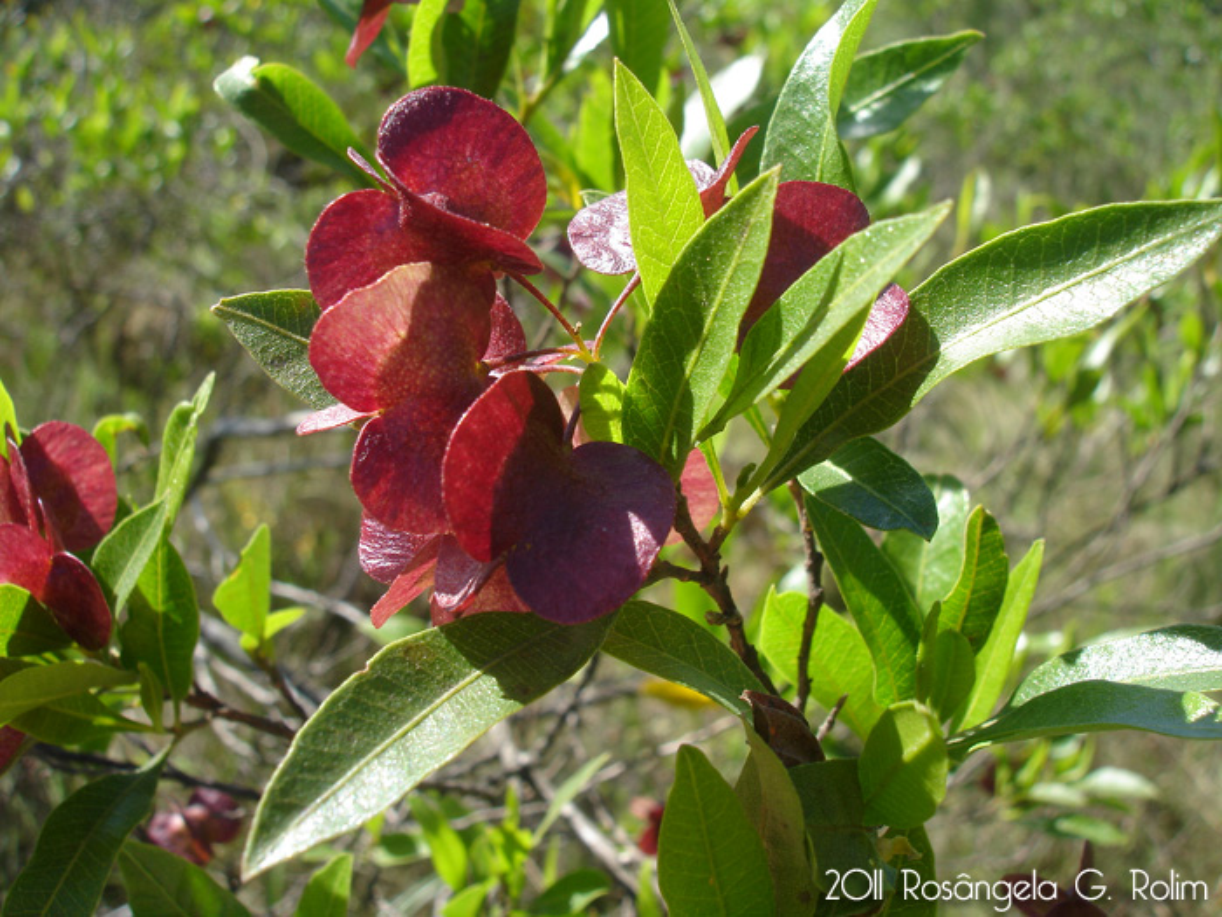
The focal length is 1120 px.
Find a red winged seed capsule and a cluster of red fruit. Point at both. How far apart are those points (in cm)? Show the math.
Red winged seed capsule: at (435, 196), depth ≈ 10.6 cm
Cluster of red fruit: at (465, 386), depth ≈ 10.5 cm
Gap in the image plane ≈ 1.8 cm
Depth gap = 10.6 - 10.5 = 0.1 cm
Total distance = sqrt(gap in the image plane^2 + depth gap^2) = sqrt(1.8^2 + 0.1^2) = 1.8 cm
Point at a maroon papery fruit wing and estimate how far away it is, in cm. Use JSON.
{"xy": [501, 463], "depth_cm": 10.1}
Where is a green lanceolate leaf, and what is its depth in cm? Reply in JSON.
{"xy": [407, 723], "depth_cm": 10.5}
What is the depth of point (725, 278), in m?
0.103
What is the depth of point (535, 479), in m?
0.104
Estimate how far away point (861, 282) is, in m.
0.095
